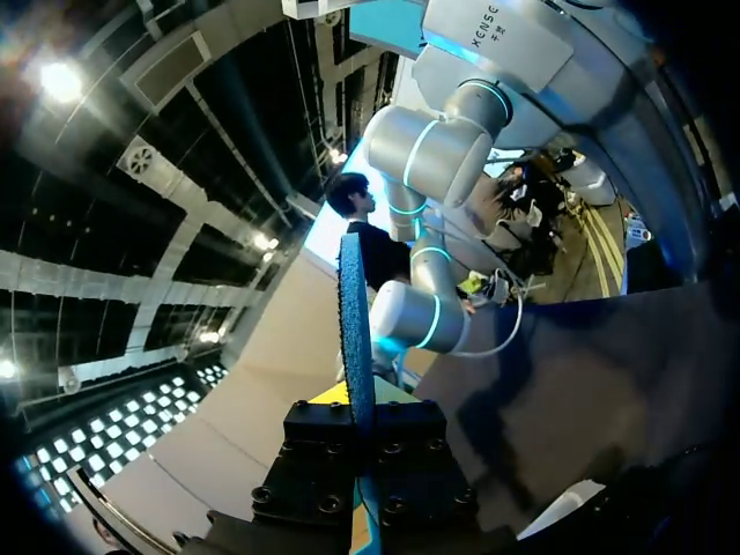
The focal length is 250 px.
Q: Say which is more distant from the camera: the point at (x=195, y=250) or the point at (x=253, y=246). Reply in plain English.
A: The point at (x=253, y=246), I'd say.
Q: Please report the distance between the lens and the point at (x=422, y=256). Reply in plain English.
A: Approximately 0.55 m.
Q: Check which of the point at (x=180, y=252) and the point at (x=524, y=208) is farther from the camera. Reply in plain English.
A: The point at (x=180, y=252), I'd say.
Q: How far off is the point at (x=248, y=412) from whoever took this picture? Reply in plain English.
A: I'd say 2.04 m.
